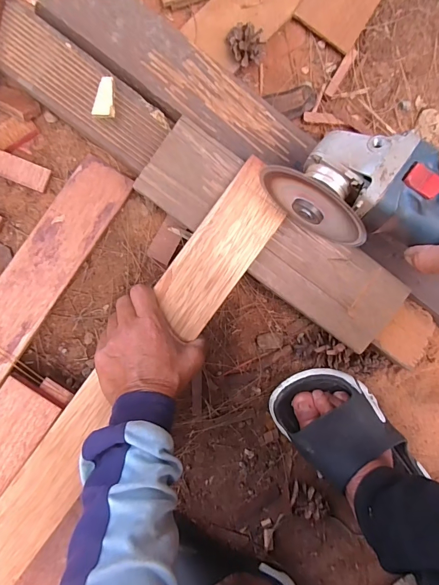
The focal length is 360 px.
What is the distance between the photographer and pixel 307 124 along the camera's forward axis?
1.426ft

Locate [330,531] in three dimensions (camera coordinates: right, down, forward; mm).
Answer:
(142, 306, 459)

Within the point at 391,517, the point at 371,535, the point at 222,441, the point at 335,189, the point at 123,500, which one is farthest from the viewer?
the point at 222,441

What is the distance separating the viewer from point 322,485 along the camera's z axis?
0.45 m

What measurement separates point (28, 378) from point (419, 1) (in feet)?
2.08

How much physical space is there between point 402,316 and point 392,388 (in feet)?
0.33

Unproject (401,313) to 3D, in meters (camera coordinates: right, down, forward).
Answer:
(0.212, 0.024, 0.419)

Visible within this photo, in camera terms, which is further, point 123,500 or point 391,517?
point 391,517

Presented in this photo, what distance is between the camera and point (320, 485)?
0.45 metres

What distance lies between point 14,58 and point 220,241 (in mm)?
289

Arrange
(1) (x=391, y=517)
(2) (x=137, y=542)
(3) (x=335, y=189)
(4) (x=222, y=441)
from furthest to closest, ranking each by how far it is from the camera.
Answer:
1. (4) (x=222, y=441)
2. (1) (x=391, y=517)
3. (3) (x=335, y=189)
4. (2) (x=137, y=542)

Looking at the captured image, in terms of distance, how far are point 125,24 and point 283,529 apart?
24.22 inches

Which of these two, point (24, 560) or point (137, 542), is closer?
point (137, 542)

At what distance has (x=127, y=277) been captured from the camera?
1.428 feet

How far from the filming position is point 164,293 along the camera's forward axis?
14.45 inches

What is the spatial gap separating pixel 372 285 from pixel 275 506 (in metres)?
0.30

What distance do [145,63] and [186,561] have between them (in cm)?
57.2

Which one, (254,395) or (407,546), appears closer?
(407,546)

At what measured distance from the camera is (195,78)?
38.2 centimetres

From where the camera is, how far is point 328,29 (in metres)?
0.43

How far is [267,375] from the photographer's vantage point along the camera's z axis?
0.44 meters

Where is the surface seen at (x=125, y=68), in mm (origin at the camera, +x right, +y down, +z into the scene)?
(-98, -235, 376)

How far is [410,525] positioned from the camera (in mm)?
298
